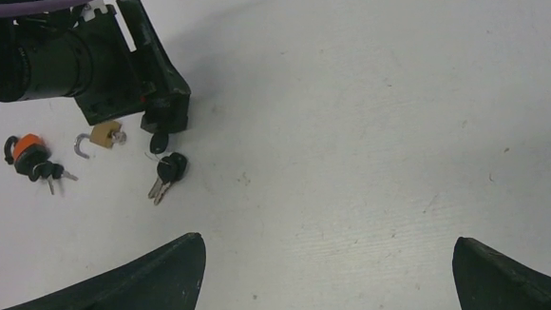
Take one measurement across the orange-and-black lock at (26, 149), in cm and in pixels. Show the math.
Real span ≈ 4.9 cm
Opposite edges: (12, 164), (39, 137)
Span in pixels = √((39 − 12)² + (164 − 137)²) = 38 px
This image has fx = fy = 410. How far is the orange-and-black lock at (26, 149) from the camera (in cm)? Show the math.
Distance = focal length × real span ÷ span in pixels = 410 × 4.9 ÷ 38 = 52.9 cm
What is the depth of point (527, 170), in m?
0.361
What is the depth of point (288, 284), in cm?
41.3
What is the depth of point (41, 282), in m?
0.526
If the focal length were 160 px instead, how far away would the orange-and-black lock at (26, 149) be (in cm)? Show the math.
Distance = focal length × real span ÷ span in pixels = 160 × 4.9 ÷ 38 = 20.6 cm
